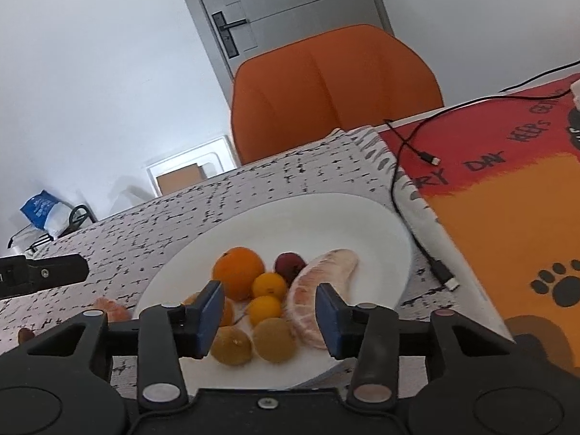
The brown fruit seen at 275,340 is roughly 2.5 cm across.
Seen from the camera, of the brown fruit seen at 275,340 and the red fruit seen at 288,264 the further one is the red fruit.
In camera coordinates, the white plate seen at 309,225 has a depth of 30.5 cm.
